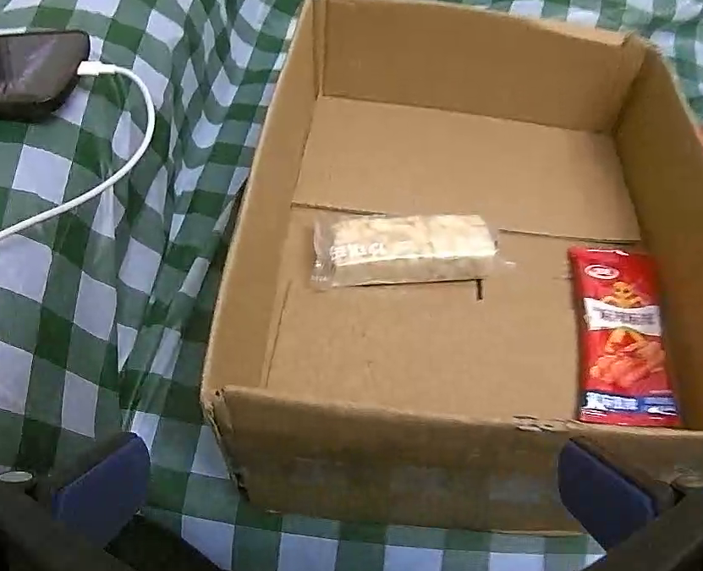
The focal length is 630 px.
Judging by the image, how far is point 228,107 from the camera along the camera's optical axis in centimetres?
54.3

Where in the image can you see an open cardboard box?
(470, 459)

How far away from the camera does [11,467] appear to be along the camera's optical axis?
0.830 feet

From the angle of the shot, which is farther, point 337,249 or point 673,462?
point 337,249

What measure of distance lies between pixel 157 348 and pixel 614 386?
28.1 cm

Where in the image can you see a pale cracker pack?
(407, 249)

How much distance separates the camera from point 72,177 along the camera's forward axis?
1.049 feet

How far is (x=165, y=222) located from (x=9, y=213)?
152 mm

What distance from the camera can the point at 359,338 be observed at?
374 millimetres

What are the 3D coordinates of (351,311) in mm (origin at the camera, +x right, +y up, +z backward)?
(0, -16, -385)

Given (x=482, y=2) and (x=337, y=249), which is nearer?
(x=337, y=249)

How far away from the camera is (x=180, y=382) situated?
0.38 m

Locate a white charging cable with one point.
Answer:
(57, 211)

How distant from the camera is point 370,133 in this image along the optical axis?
1.582 ft

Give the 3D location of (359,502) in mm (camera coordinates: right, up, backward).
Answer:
(4, -112, -313)

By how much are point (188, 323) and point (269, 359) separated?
0.241ft

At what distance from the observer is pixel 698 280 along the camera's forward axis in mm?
342

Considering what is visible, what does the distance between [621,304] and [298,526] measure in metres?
0.24

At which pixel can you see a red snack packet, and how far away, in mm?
(623, 334), 367 mm

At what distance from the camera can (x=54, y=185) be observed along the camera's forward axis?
0.31 metres
